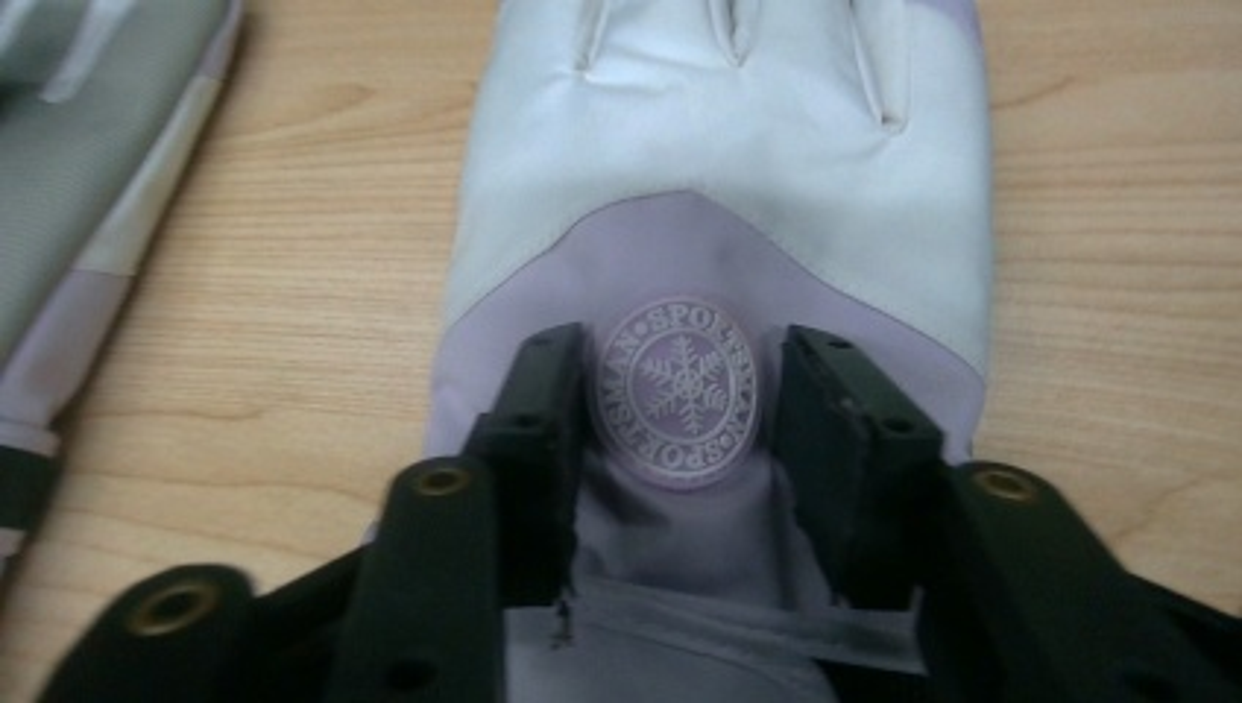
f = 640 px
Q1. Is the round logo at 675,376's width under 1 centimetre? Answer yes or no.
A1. no

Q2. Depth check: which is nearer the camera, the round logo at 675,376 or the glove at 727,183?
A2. the round logo

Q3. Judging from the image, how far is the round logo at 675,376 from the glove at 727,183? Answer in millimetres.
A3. 44 millimetres

